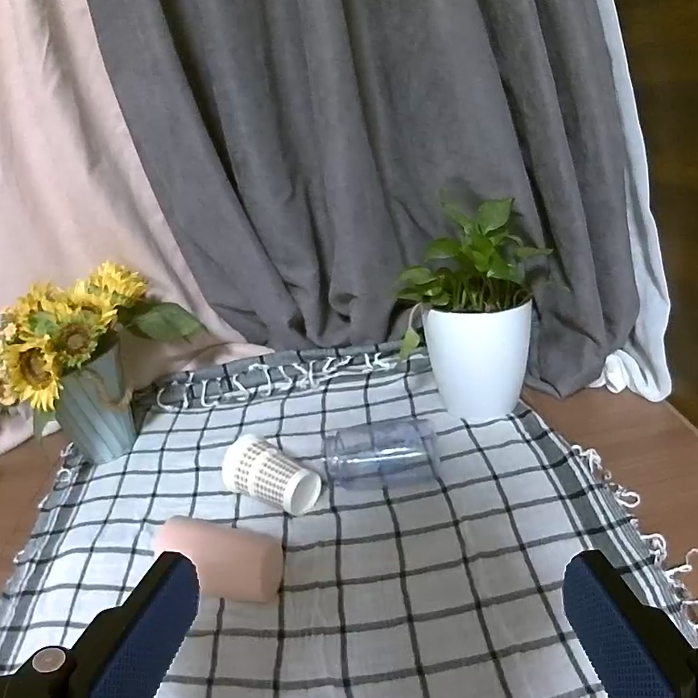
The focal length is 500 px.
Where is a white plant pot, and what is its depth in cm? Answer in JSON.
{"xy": [477, 351], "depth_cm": 57.6}
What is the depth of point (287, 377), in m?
0.772
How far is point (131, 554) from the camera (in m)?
0.493
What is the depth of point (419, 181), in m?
0.639
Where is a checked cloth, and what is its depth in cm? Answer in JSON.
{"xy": [415, 678], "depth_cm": 34.6}
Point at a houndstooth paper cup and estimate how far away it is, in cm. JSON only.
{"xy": [254, 468], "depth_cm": 51.8}
